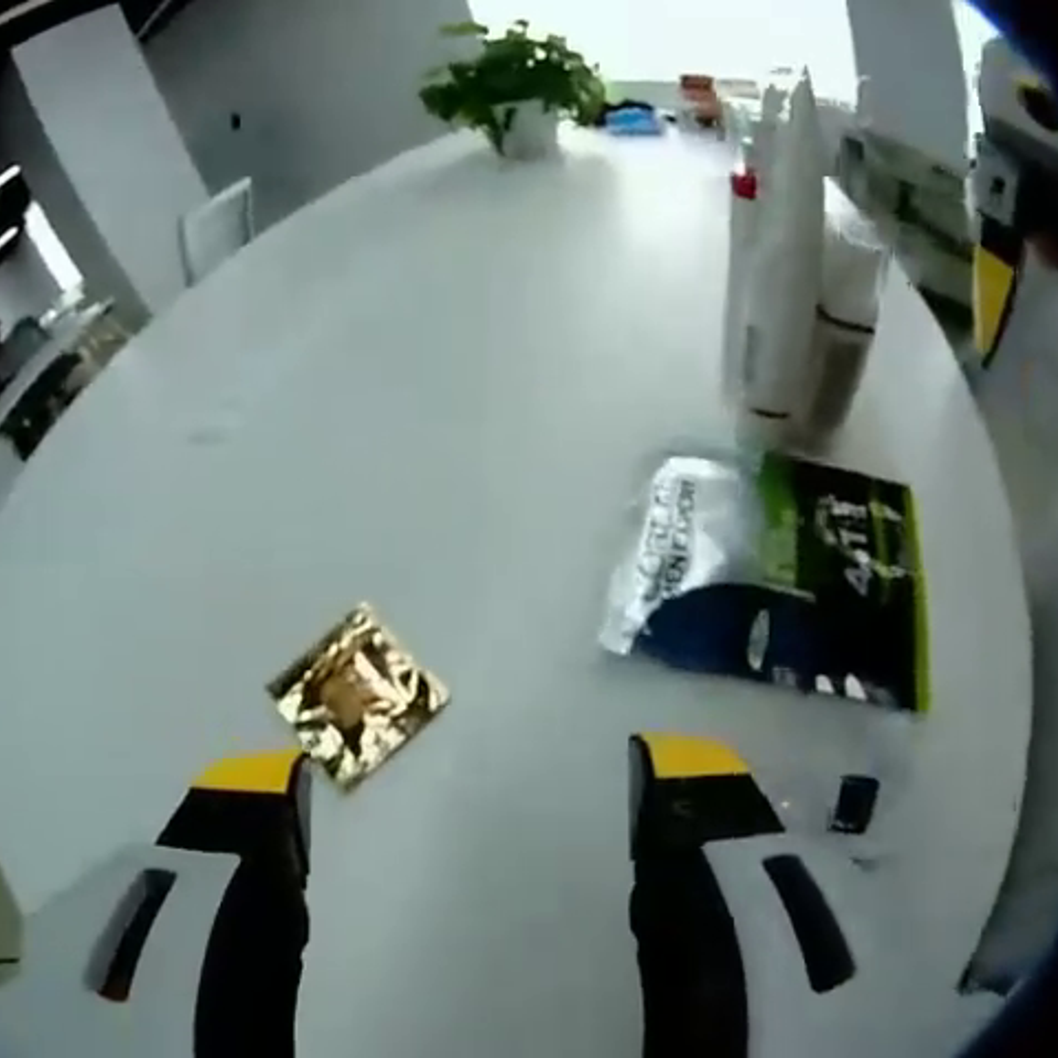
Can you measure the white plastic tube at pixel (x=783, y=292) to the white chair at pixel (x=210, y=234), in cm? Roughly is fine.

118cm or so.

